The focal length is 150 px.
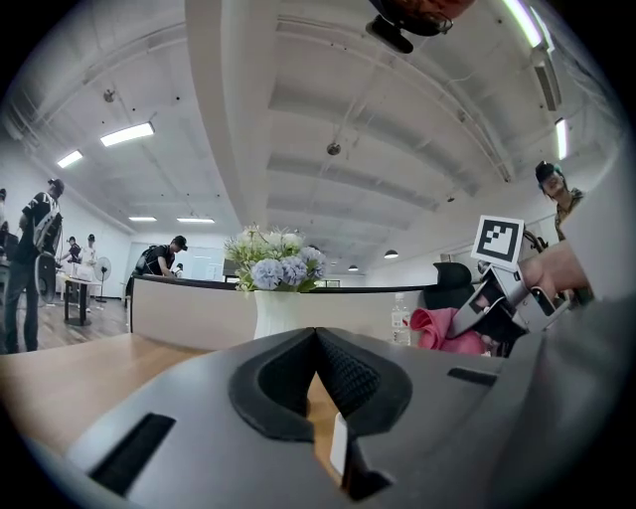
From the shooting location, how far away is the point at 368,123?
1.874 metres

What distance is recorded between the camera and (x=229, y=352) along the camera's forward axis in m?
0.065

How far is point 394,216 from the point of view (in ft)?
15.121

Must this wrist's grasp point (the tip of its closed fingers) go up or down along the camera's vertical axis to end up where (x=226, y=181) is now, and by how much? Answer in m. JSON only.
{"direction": "up", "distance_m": 0.884}

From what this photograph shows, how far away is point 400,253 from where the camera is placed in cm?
563.5

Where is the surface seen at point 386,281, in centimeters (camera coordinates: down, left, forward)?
(111.9, -309.5, 601.4)

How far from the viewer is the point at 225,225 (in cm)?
459.4

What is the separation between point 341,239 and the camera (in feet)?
19.407

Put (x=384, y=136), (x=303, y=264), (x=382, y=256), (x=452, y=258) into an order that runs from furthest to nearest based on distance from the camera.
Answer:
(x=382, y=256) > (x=452, y=258) > (x=384, y=136) > (x=303, y=264)

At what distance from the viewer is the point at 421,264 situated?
4.877m

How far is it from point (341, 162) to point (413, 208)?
2936mm

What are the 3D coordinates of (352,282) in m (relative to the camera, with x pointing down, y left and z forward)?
(1.290, -1.825, 6.940)

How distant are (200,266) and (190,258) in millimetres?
485

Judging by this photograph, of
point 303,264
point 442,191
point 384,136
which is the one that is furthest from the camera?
point 442,191

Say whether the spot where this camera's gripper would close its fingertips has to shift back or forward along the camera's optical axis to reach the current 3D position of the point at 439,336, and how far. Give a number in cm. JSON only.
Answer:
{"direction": "forward", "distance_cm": 4.2}

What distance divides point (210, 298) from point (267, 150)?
296.6 centimetres

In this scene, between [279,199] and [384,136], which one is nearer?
[384,136]

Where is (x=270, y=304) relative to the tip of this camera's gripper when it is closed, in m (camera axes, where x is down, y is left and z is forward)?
(0.019, 0.072, 0.102)

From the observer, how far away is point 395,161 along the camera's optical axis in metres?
2.662

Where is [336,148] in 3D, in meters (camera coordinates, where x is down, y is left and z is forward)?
(-1.422, -0.298, 1.726)

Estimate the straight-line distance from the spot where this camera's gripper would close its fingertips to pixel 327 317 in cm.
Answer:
50.2

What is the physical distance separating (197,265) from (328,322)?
519.1cm

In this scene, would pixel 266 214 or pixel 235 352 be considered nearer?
pixel 235 352

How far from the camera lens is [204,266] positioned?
13.641 ft

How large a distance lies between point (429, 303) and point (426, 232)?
209.10 inches

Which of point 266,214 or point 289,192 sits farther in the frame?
point 266,214

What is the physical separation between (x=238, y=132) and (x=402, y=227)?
5.928 metres
